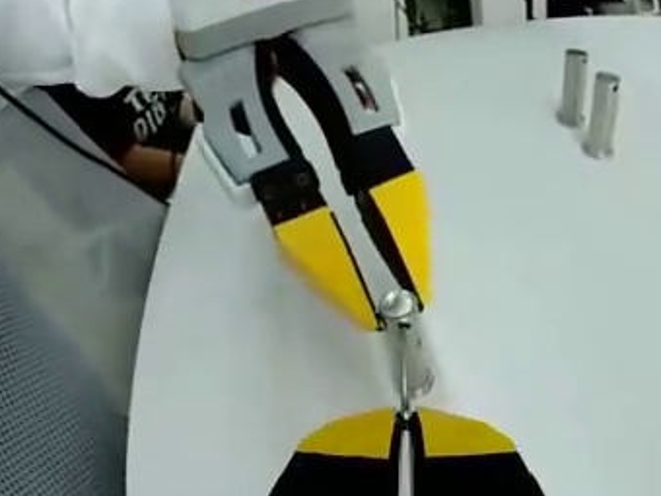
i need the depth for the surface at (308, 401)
about 189 mm
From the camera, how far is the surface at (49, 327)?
about 220 mm
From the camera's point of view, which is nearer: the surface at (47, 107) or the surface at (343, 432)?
the surface at (343, 432)
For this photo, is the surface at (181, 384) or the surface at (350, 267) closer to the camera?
the surface at (350, 267)
